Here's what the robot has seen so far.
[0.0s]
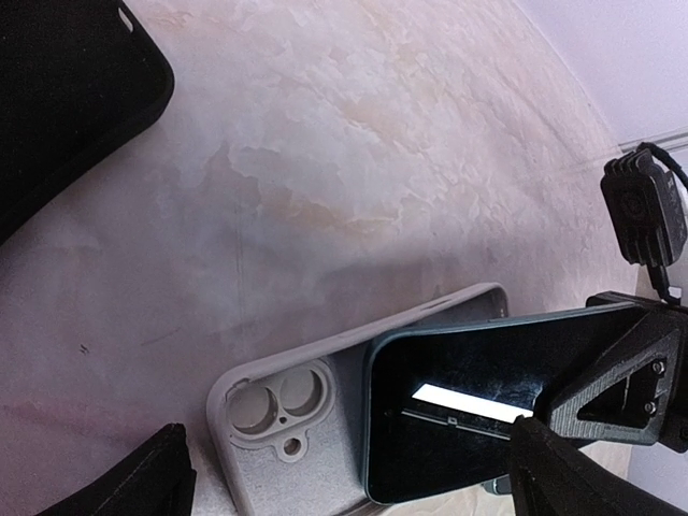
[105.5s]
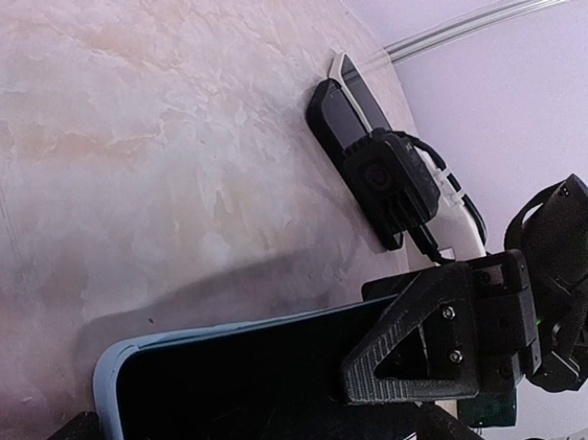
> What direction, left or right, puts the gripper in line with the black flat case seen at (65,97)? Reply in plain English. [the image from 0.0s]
To reach the black flat case seen at (65,97), the hand has to go left.
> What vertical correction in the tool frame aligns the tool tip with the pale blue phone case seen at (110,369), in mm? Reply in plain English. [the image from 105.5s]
For the arm to point straight at the pale blue phone case seen at (110,369), its up/down shift in the gripper's own frame is 14 mm up.
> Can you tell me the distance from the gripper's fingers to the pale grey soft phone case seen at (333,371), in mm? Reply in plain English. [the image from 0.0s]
The straight-line distance between the gripper tips and the pale grey soft phone case seen at (333,371) is 40 mm.
